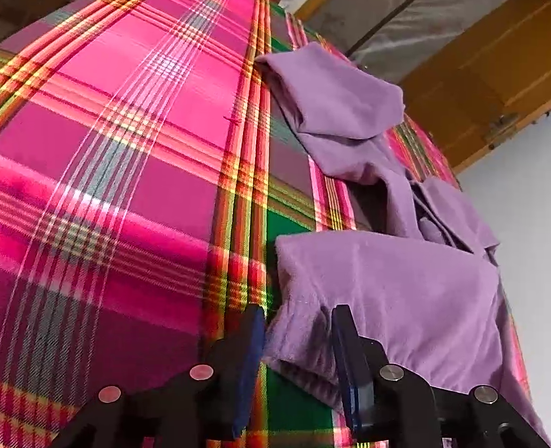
- camera proximity pixel <312, 106> vs pixel <295, 297>: pixel <295, 297>
- camera proximity pixel <488, 185> vs pixel <343, 109>: pixel <343, 109>
- camera proximity pixel <85, 112> vs pixel <437, 64>: pixel <85, 112>
- estimated depth of pixel <405, 423>: 5 centimeters
- true distance pixel <343, 109> to pixel <312, 106>: 4 centimeters
